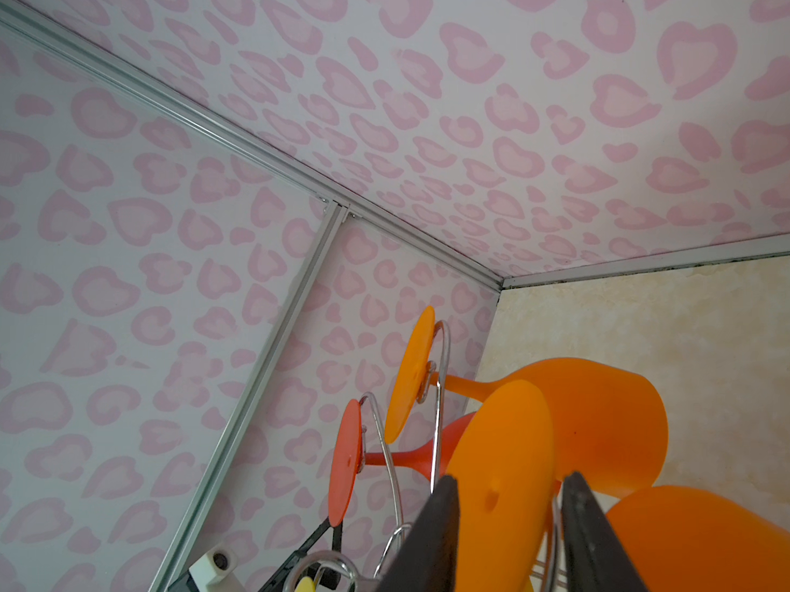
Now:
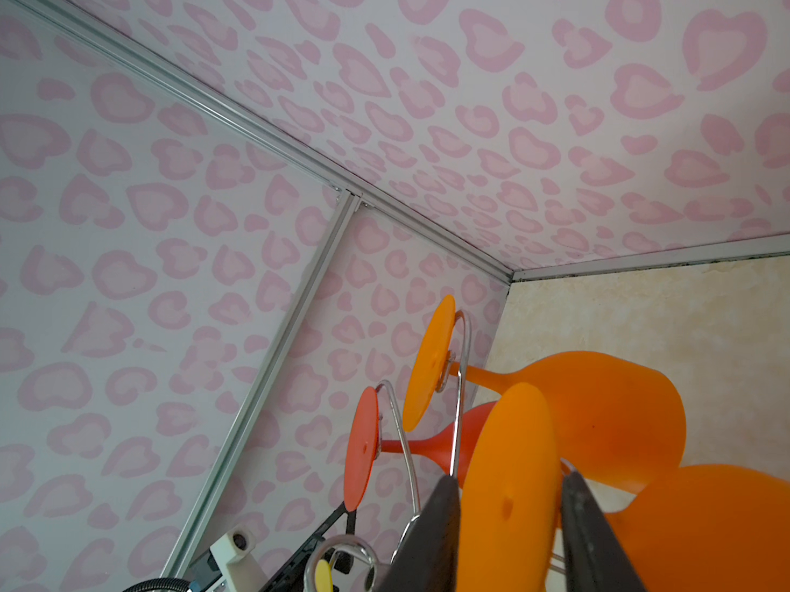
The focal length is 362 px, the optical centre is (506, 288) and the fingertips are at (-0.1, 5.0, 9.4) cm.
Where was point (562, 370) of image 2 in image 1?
[547, 377]
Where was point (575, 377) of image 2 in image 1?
[559, 384]
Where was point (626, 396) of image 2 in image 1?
[609, 401]
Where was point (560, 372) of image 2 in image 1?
[545, 379]
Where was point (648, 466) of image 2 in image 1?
[631, 471]
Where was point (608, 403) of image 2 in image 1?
[588, 409]
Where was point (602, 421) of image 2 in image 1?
[583, 427]
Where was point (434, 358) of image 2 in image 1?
[415, 370]
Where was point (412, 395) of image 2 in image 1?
[393, 407]
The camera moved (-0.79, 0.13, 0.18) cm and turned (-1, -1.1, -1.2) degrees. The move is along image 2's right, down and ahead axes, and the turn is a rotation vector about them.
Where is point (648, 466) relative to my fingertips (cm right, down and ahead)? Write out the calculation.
In image 1: (631, 471)
Lens distortion: small
Without the rotation = (631, 471) rotated by (1, 1.1, 1.2) degrees = (634, 467)
Disparity in x = 634 - 648 = -14 px
Pixels from centre = 634 - 506 = 128 px
Depth = (focal length × move right - pixels from centre × move ahead) / disparity = (362 × (-0.79) - 128 × 0.18) / (-14) = (-285.98 - 23.04) / (-14) = -309.02 / (-14) = 22.1 cm
Right of the camera ≈ 8.7 cm
Down from the camera ≈ 10.2 cm
From the fingertips = (right, down, depth) - fingertips = (8.7, 10.2, 22.1) - (-0.1, 5.0, 9.4) = (8.8, 5.2, 12.7) cm
If I closed now, would that point be between the fingertips? no
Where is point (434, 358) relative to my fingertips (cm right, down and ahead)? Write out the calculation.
In image 1: (415, 370)
Lens distortion: small
Without the rotation = (415, 370) rotated by (1, 1.1, 1.2) degrees = (421, 361)
Disparity in x = 421 - 434 = -13 px
Pixels from centre = 421 - 506 = -85 px
Depth = (focal length × move right - pixels from centre × move ahead) / disparity = (362 × (-0.79) - (-85) × 0.18) / (-13) = (-285.98 - (-15.3)) / (-13) = -270.68 / (-13) = 20.8 cm
Right of the camera ≈ -4.2 cm
Down from the camera ≈ 3.8 cm
From the fingertips = (right, down, depth) - fingertips = (-4.2, 3.8, 20.8) - (-0.1, 5.0, 9.4) = (-4.1, -1.2, 11.4) cm
If I closed now, would that point be between the fingertips? no
